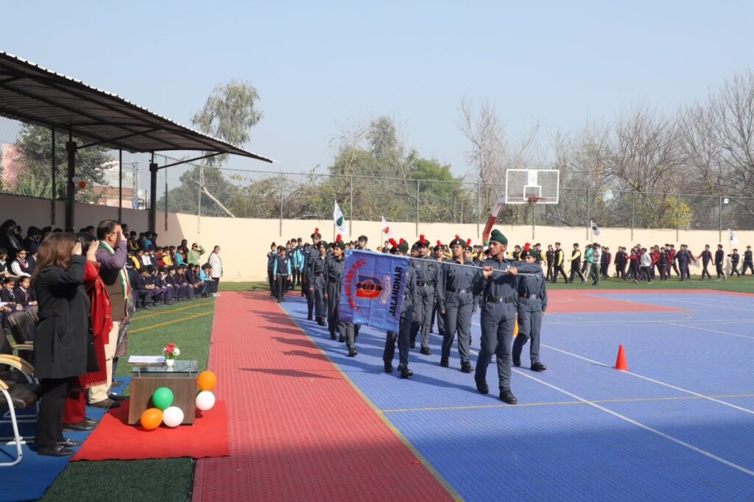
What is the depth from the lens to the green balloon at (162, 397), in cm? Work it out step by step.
Edge pixels: (163, 386), (163, 411)
Actual span parallel to the image plane ~ 25.3 cm
Span in the image = 411 - 386 = 25 px
Focal length ~ 690 px
Depth = focal length * actual span / span in the image = 690 * 25.3 / 25 = 698.3 cm
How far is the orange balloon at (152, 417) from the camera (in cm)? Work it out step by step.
Edge pixels: (151, 407), (151, 430)
Actual span parallel to the image plane ~ 23.3 cm
Span in the image = 430 - 407 = 23 px
Depth = focal length * actual span / span in the image = 690 * 23.3 / 23 = 699.0 cm
